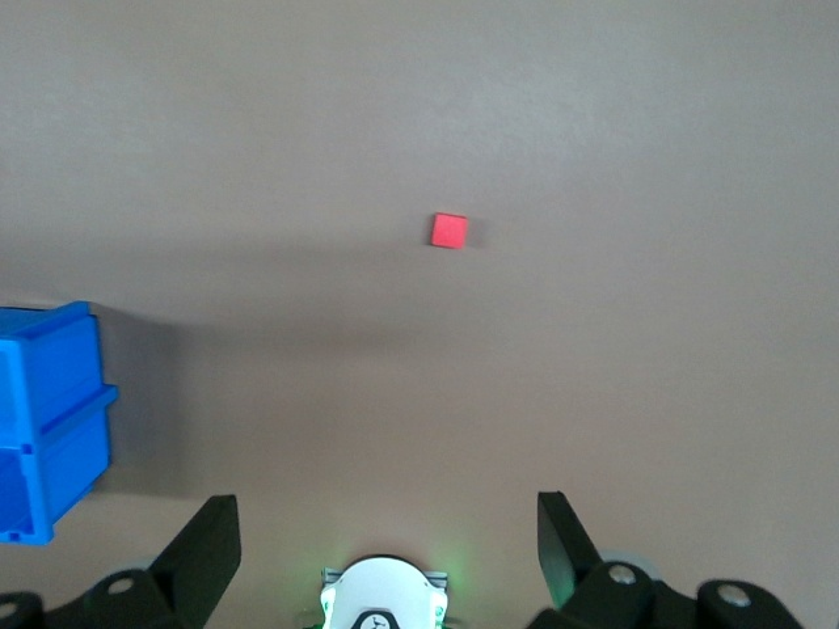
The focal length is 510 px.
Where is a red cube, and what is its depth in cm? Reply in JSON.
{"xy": [448, 231], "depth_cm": 60.0}
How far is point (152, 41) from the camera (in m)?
0.564
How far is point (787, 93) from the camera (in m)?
0.553
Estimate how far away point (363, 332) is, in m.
0.652
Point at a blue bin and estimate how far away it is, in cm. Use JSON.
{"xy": [50, 419], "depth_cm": 57.4}
